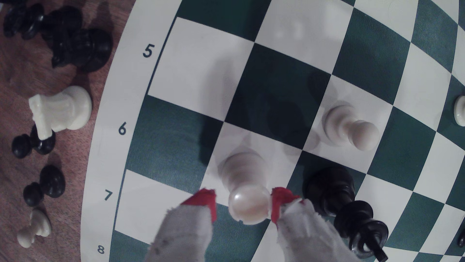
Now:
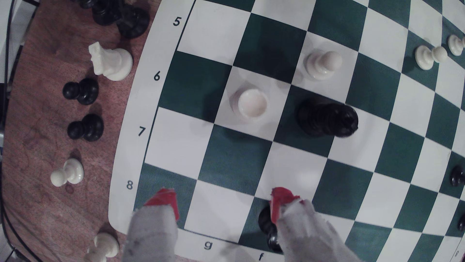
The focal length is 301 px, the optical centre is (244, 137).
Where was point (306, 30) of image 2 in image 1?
[330, 74]
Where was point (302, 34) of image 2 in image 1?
[324, 80]
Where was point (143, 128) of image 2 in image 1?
[109, 192]
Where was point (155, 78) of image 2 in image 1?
[121, 132]
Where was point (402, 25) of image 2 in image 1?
[446, 67]
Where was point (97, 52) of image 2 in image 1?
[38, 111]
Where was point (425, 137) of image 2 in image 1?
[445, 203]
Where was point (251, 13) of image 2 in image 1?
[254, 43]
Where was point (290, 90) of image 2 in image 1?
[300, 158]
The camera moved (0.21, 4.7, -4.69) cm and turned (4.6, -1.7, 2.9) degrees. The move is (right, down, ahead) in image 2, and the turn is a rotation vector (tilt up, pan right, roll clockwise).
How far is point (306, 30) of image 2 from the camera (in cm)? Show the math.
Match in image 1: (330, 74)
Lens distortion: too large to triangulate
Depth by eye ≈ 17.4 cm
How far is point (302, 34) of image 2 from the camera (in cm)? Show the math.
Match in image 1: (324, 80)
Lens distortion: too large to triangulate
Depth by eye ≈ 17.5 cm
